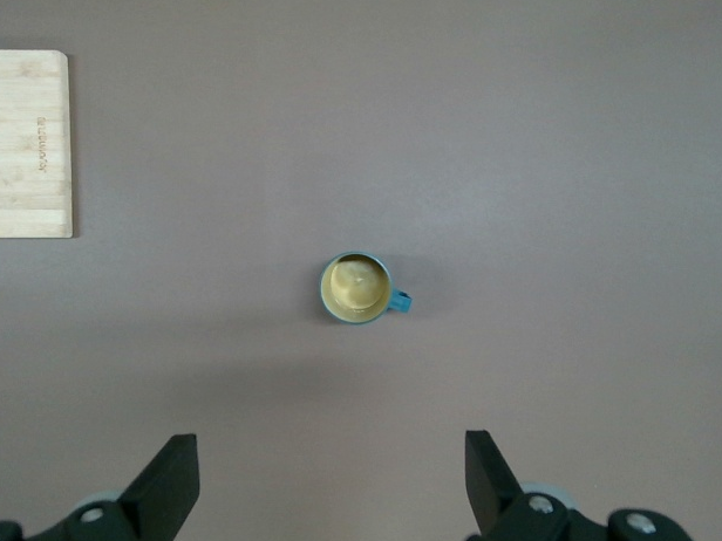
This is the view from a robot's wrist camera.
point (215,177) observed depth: 60.0 cm
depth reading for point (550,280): 59.6 cm
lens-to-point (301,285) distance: 60.4 cm
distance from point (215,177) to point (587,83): 50.1 cm
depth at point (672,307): 59.3 cm
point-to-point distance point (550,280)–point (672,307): 16.6 cm
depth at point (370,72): 59.0 cm
